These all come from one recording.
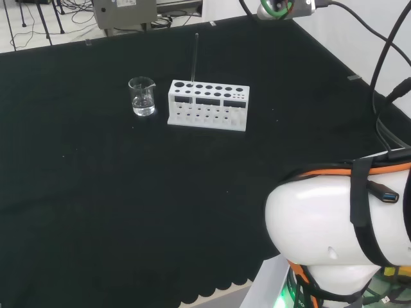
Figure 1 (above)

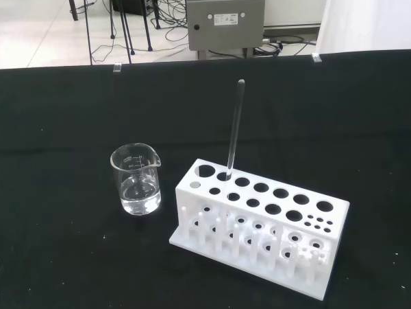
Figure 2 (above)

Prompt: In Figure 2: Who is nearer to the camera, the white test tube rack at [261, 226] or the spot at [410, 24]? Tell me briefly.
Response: The white test tube rack at [261, 226], by the look of it.

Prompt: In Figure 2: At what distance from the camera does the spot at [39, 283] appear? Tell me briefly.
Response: Looks like 57.9 cm.

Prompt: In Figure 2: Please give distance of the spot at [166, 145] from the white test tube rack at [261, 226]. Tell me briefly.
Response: Around 31.5 cm.

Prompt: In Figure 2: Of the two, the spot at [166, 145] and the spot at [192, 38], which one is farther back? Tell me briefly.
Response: The spot at [192, 38] is further.

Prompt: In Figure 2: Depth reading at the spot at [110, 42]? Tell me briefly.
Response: Depth: 285.9 cm.

